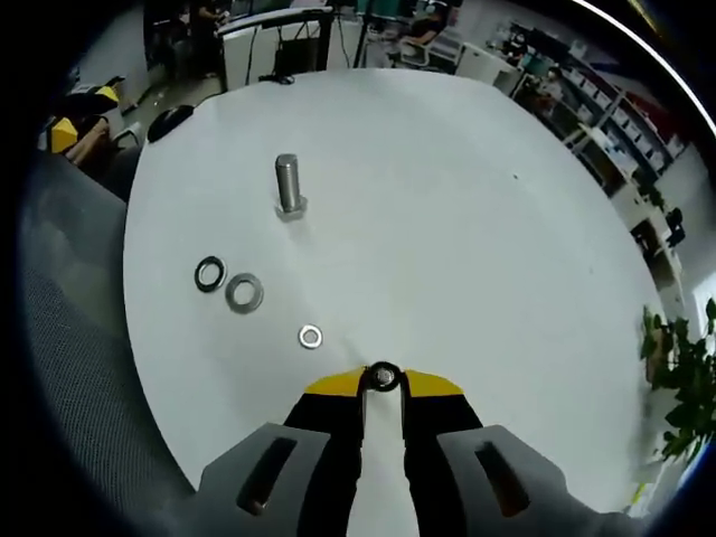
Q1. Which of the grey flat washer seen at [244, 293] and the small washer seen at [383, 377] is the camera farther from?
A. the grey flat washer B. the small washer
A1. A

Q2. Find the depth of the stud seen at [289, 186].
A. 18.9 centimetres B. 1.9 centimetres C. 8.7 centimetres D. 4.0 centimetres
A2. A

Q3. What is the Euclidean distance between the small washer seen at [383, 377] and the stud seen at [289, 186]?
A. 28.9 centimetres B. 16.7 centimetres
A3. B

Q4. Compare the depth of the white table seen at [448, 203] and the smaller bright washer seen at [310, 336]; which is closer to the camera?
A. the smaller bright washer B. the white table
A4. A

